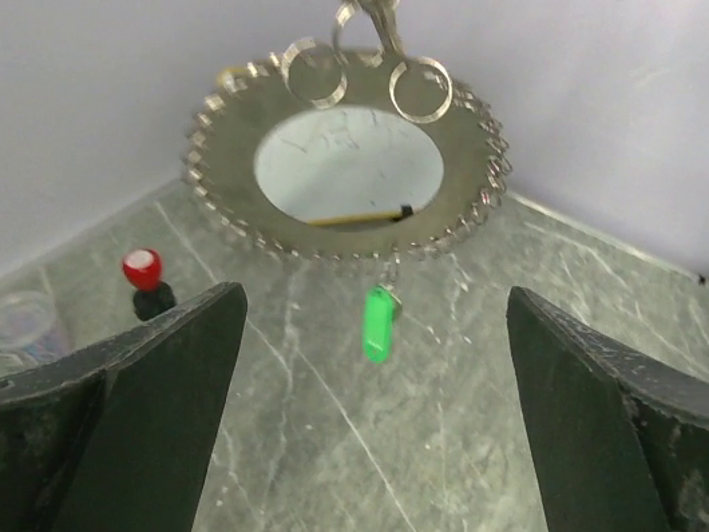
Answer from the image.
- When adding a border on one side to centre the red-capped knob, which side is left without a border, right or left?
- Right.
- Is it correct to say that the red-capped knob sits farther from the camera than the green key near x=380, y=305?
- Yes.
- To crop the green key near x=380, y=305 out of this picture while leaving the red-capped knob in, which edge, left or right, should the crop come from?
- Right.
- Moving straight from the camera at a steady speed, which of the green key near x=380, y=305 or the red-capped knob would be reached later?
- The red-capped knob.
